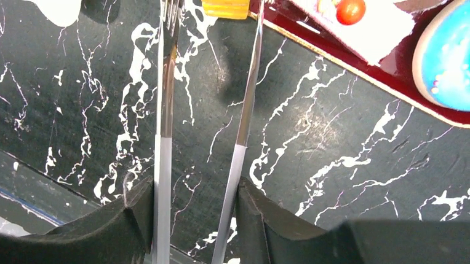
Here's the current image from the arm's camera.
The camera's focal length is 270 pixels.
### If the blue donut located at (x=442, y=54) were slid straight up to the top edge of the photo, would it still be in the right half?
yes

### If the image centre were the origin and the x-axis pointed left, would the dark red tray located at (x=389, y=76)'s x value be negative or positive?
negative

